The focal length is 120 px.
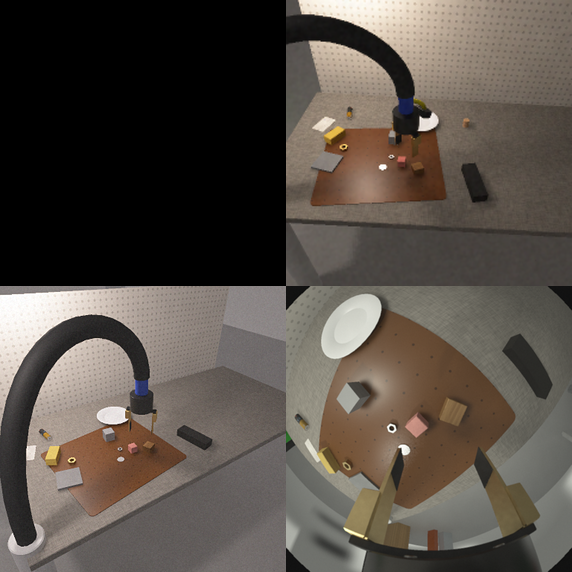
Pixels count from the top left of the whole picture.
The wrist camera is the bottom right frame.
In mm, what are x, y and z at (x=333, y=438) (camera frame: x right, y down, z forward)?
(-242, 24, 223)

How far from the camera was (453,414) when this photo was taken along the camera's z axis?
0.579ft

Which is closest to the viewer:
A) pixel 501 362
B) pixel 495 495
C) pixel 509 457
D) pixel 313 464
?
pixel 495 495

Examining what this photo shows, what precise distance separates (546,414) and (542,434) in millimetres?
1497

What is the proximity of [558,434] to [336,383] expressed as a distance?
2.479m

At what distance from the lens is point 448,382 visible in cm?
17.8

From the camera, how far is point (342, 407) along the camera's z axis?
19.3 centimetres

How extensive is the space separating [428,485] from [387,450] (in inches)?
5.47

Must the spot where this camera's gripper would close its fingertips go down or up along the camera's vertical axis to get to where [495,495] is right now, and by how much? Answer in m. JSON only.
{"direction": "down", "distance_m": 0.021}

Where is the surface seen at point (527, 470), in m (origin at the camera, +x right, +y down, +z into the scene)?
(1.580, 0.657, 1.284)

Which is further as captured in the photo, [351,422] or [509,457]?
[509,457]

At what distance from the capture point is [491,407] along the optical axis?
19.3 centimetres

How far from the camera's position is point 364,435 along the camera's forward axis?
218mm

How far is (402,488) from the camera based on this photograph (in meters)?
0.280

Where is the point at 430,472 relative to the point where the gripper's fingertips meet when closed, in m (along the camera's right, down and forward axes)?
(-0.008, 0.072, 0.138)

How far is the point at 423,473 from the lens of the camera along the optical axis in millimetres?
255

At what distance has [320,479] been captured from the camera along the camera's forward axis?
1.469 meters

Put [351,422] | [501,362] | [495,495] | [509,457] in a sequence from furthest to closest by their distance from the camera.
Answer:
[509,457], [351,422], [501,362], [495,495]

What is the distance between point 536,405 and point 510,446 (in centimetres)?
12.5

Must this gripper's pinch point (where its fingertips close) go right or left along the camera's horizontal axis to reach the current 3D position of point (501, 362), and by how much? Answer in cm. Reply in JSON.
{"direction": "right", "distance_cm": 12.4}

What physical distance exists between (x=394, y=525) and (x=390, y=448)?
2754 millimetres

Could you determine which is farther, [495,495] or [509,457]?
[509,457]

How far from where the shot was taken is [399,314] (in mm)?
128

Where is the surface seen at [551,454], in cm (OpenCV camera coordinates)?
(219.8, 45.4, 119.4)

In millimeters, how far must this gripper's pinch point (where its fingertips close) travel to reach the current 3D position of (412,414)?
108

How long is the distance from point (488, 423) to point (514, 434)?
87 mm

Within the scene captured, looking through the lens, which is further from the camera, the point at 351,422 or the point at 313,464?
the point at 313,464
